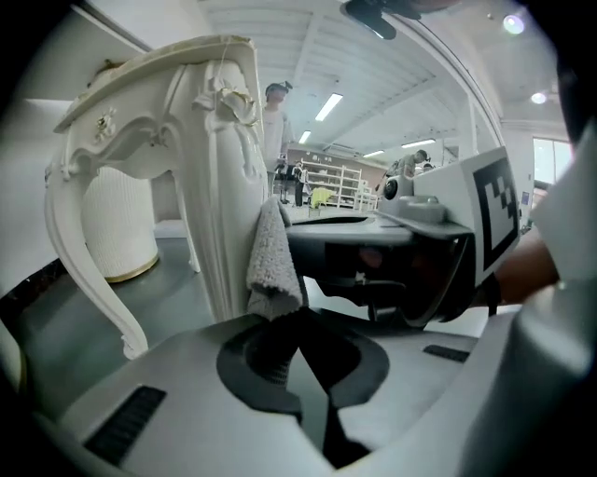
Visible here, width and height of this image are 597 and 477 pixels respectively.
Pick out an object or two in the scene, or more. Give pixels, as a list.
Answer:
- seat leg (218, 186)
- cloth (272, 265)

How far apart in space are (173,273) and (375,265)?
0.60 meters

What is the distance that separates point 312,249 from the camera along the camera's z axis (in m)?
0.07

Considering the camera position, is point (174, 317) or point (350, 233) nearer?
point (350, 233)

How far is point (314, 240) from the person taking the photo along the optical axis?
74 mm

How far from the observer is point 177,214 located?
884 mm

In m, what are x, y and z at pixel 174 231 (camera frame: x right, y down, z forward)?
(-0.717, -0.047, 0.684)

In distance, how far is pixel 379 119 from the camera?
2812 millimetres

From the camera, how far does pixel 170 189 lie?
2.657 feet

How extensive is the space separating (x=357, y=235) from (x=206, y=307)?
398mm

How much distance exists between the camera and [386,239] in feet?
0.20

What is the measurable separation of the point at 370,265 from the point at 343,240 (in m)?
0.02

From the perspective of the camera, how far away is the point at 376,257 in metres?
0.07

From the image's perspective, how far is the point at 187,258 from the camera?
513 millimetres

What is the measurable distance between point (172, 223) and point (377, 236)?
45.11 inches

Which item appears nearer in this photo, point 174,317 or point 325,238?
point 325,238

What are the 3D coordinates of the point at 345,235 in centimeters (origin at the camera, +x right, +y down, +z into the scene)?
(2.5, -0.2, 6.9)
